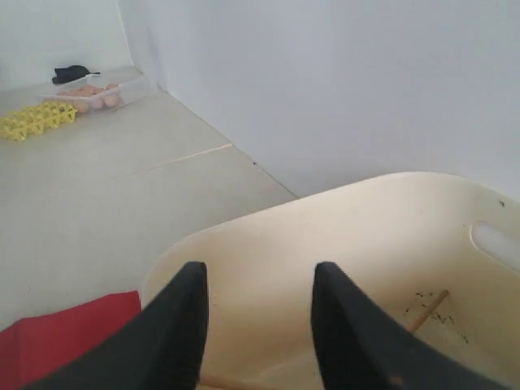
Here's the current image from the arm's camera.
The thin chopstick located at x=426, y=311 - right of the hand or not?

Yes.

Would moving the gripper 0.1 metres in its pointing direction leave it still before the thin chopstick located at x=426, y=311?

Yes.

